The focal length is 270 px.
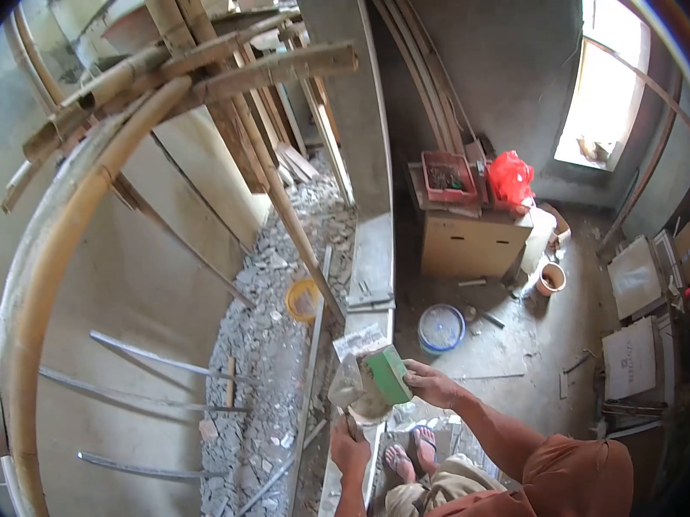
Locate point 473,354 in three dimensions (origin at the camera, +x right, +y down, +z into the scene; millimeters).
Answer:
(933, 678, 1660)

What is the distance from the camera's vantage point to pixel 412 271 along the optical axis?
2057mm

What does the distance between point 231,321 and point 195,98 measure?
1.850m

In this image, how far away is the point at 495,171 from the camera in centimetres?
134.1

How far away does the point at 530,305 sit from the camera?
1.722 m

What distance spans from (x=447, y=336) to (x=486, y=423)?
1188 mm

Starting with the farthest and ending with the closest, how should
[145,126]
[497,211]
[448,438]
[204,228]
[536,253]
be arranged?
[204,228] > [536,253] > [497,211] > [448,438] > [145,126]

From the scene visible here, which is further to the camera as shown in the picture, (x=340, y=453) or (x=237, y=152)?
(x=237, y=152)

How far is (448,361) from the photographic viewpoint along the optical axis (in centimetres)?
168.4

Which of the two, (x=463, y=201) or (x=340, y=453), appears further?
(x=463, y=201)

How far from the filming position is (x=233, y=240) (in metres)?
2.223

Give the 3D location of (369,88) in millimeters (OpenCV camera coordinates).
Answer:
(87, -552, 732)

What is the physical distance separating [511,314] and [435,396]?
1.653 meters

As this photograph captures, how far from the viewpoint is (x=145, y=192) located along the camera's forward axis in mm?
1404

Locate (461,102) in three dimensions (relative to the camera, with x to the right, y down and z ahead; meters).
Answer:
(0.762, -1.002, 1.372)

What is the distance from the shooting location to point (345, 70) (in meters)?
0.446

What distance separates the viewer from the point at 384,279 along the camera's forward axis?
111.4 centimetres

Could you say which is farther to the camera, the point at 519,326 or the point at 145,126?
the point at 519,326

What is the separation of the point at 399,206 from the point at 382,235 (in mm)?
977

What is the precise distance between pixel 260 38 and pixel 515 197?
9.356ft

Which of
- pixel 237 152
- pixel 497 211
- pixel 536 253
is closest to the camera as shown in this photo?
pixel 237 152

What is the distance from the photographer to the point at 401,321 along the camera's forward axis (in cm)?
191.3

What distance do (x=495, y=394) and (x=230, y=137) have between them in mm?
2101
